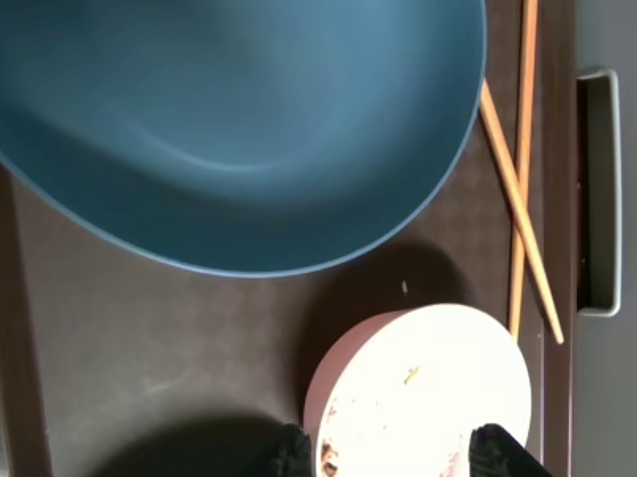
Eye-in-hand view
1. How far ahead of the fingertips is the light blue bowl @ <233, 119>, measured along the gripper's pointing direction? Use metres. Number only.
0.157
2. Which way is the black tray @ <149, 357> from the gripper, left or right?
left
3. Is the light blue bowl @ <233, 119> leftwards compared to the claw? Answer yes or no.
Yes
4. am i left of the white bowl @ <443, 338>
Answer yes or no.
Yes
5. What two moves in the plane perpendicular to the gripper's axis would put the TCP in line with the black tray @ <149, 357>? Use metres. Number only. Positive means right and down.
-0.099, 0.056
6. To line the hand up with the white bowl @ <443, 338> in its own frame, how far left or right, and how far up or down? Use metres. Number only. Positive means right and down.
0.030, 0.077
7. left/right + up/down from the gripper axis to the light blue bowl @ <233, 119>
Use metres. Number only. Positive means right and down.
-0.066, -0.033
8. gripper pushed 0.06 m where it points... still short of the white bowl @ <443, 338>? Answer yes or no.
Yes
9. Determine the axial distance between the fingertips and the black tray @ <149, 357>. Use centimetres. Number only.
10.5
